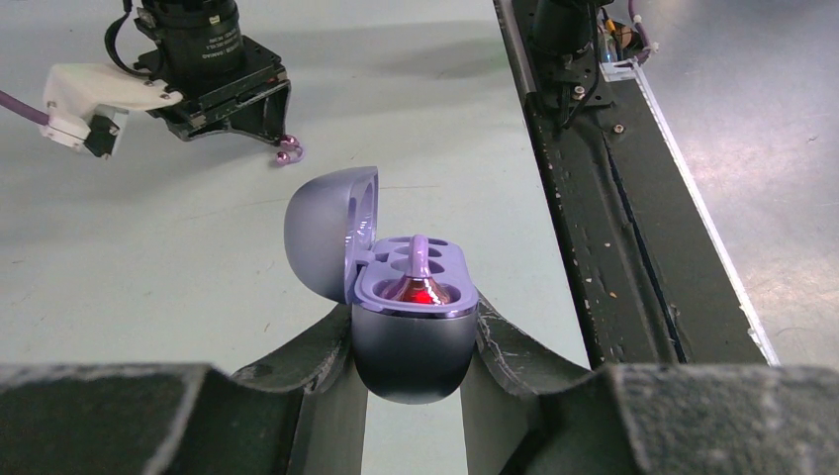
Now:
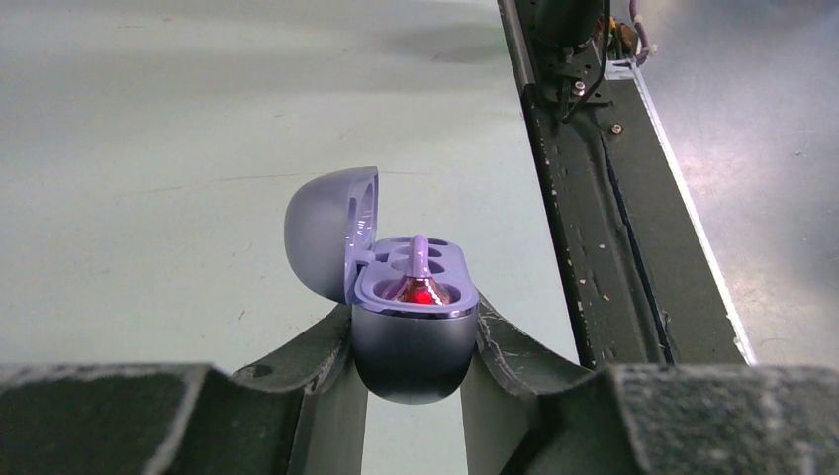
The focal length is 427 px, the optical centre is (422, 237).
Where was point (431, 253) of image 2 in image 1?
on the gripper
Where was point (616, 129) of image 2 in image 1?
[619, 129]
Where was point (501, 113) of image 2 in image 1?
[503, 123]
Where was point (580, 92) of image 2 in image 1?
[580, 96]
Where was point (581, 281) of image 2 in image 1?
[587, 280]
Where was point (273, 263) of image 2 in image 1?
[293, 278]
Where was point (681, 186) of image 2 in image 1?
[687, 180]
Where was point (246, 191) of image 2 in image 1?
[268, 213]
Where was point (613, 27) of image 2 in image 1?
[613, 29]
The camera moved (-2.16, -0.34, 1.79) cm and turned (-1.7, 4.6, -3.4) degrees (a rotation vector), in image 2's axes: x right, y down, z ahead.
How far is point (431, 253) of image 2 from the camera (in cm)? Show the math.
Same point in image 1: it moves with the camera, so can't triangulate
Estimated depth ≈ 10.9 cm
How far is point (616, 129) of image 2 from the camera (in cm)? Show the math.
Same point in image 1: (619, 129)
Lens distortion: small
Without the rotation = (619, 129) rotated by (1.7, -4.6, 3.4) degrees = (586, 130)
Shift in x = 586 - 616 = -30 px
Pixels from centre = 586 - 422 = 164 px
Depth = (focal length * move right - pixels from centre * move ahead) / shift = (427 * (-2.16) - 164 * 1.79) / (-30) = (-922.32 - 293.56) / (-30) = -1215.88 / (-30) = 40.5 cm
